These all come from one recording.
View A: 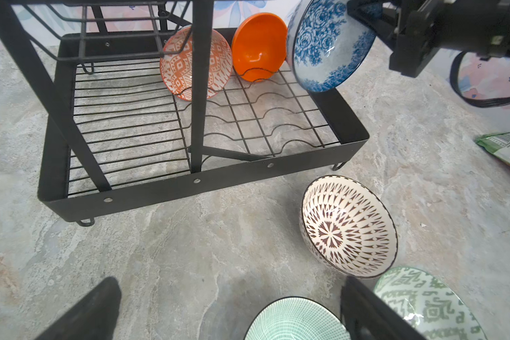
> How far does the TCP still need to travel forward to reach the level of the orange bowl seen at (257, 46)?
41.5 cm
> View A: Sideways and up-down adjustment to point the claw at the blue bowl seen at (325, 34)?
12.7 cm right, 8.9 cm up
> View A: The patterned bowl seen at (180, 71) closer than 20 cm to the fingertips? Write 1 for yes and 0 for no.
0
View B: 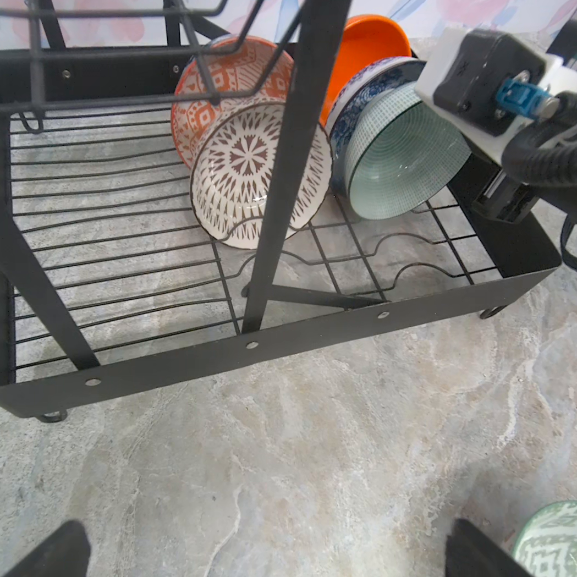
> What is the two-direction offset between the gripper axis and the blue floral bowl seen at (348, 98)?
6.7 cm right, 10.8 cm up
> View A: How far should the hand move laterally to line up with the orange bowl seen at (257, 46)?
5.6 cm right
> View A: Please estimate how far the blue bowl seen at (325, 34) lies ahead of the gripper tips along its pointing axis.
26.6 cm
